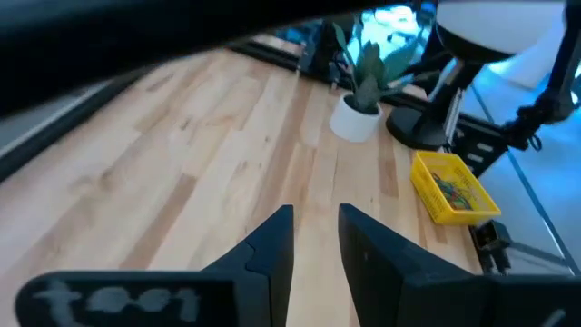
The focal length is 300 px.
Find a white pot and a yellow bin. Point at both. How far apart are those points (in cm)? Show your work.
White pot: pixel (354, 125), depth: about 63.7 cm
Yellow bin: pixel (467, 213), depth: about 51.2 cm
Offset in the image plane: about 24.3 cm
Depth offset = 63.7 - 51.2 = 12.5 cm
Total distance = sqrt(offset in the image plane^2 + depth offset^2) = sqrt(24.3^2 + 12.5^2) = 27.3 cm
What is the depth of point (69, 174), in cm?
41.9
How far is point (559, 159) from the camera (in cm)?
279.6
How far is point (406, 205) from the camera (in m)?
0.558
